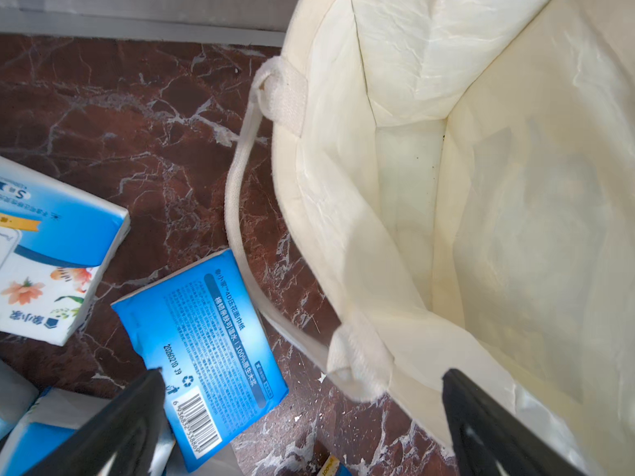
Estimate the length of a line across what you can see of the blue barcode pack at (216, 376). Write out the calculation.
Physical size: about 12.8 cm
Opposite edges: (170, 275), (241, 431)
Size in the image = sqrt((241 - 170)^2 + (431 - 275)^2) = 171 px
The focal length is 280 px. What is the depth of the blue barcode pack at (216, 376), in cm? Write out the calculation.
Distance from the camera = focal length * physical size / size in the image = 280 * 12.8 / 171 = 21.0 cm
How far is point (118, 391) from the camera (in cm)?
23.9
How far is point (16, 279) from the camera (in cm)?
16.4
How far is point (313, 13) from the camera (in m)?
0.148
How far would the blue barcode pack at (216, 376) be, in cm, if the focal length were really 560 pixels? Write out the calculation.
Distance from the camera = focal length * physical size / size in the image = 560 * 12.8 / 171 = 41.9 cm
